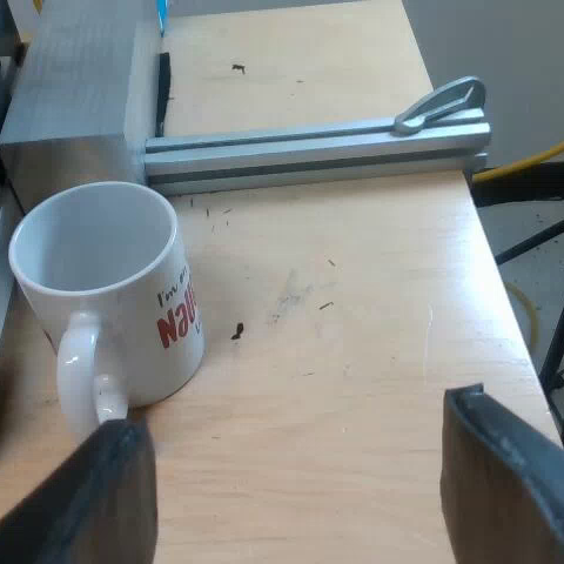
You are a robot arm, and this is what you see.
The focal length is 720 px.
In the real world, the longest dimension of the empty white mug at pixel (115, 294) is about 12.1 centimeters.
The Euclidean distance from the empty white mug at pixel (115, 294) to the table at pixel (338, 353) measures 14.2 centimeters.
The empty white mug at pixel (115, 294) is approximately 7.6 centimeters in width.
